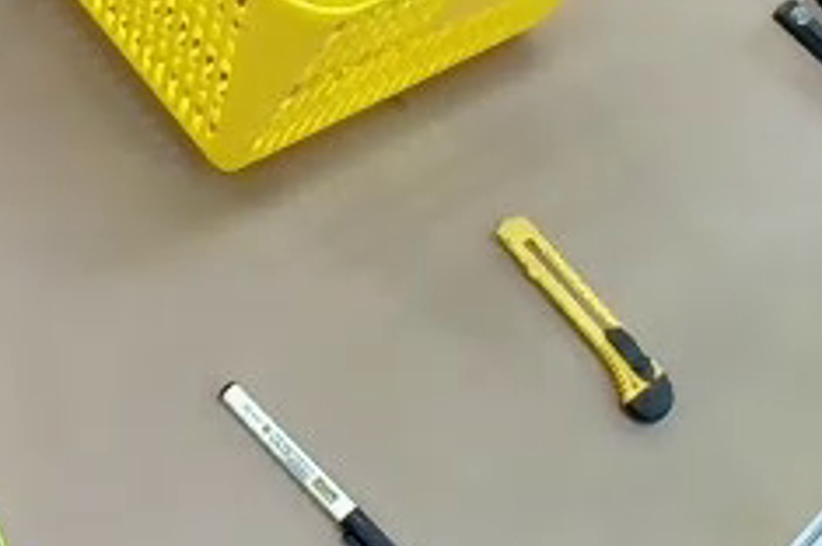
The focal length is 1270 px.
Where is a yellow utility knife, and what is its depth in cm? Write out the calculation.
Pixel: (641, 386)
Opposite edges: (517, 217), (663, 417)
Apparent size = √((663 - 517)² + (417 - 217)²) = 248 px
Physical size ≈ 14.5 cm
Distance from the camera = focal length × physical size / apparent size = 1270 × 14.5 / 248 = 74.3 cm
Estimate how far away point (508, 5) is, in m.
0.726
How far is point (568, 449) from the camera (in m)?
0.689
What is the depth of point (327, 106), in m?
0.682
